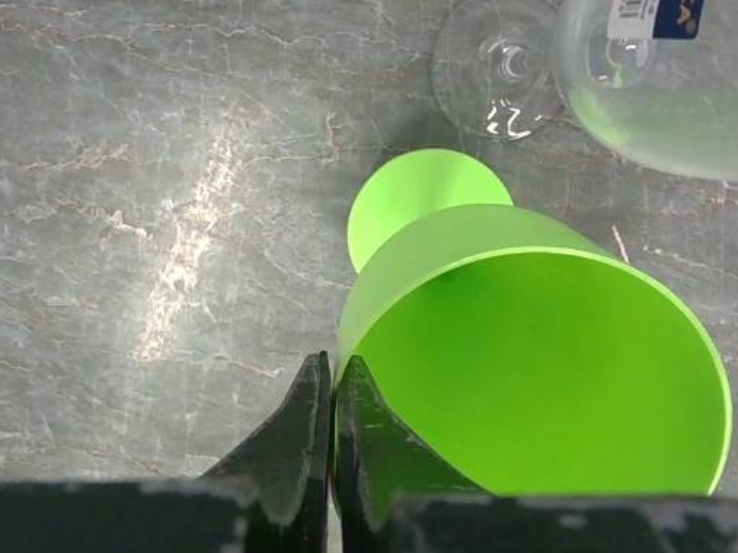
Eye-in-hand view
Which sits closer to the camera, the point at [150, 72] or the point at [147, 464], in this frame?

The point at [150, 72].

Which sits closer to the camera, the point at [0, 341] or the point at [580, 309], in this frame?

The point at [580, 309].

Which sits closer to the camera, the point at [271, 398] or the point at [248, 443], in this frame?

The point at [248, 443].

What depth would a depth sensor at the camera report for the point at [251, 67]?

Roughly 11.3 inches.

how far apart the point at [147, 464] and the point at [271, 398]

Roughly 3.1 inches.

